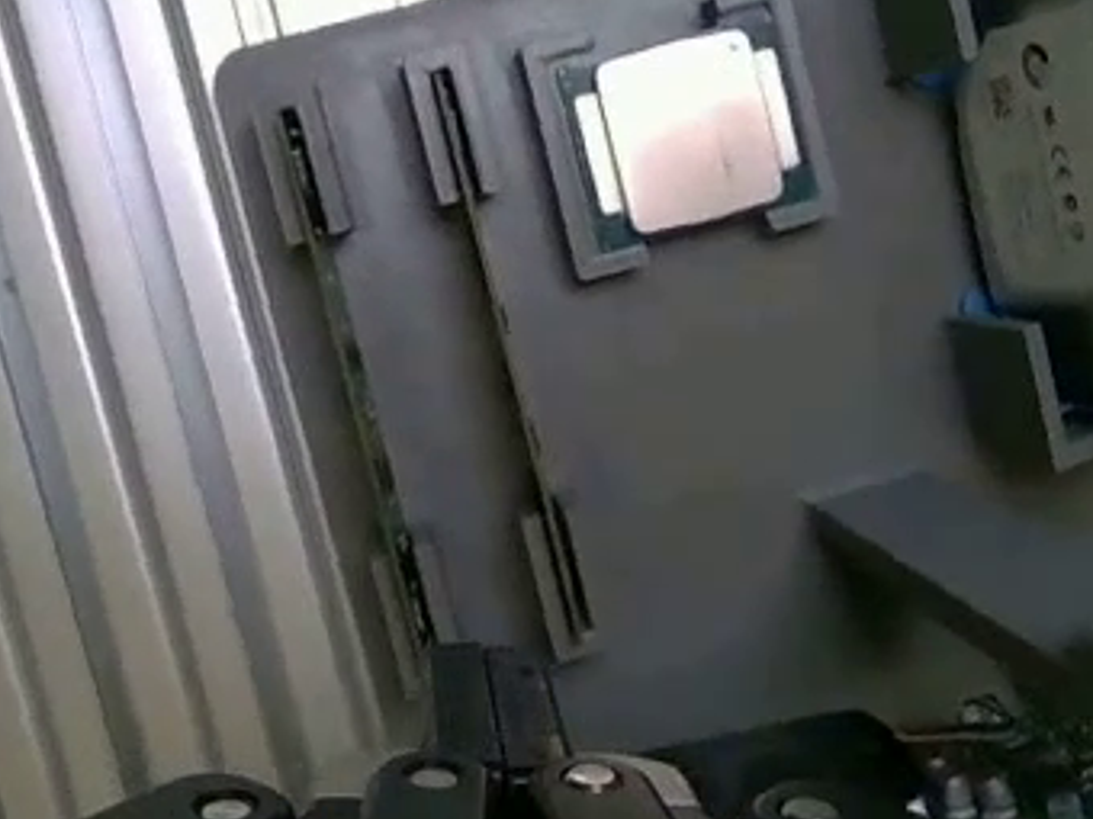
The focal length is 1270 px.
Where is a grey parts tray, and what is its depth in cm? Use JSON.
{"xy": [577, 419], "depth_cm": 31.4}
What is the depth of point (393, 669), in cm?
32.4
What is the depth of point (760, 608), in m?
0.318
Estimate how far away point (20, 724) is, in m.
0.324
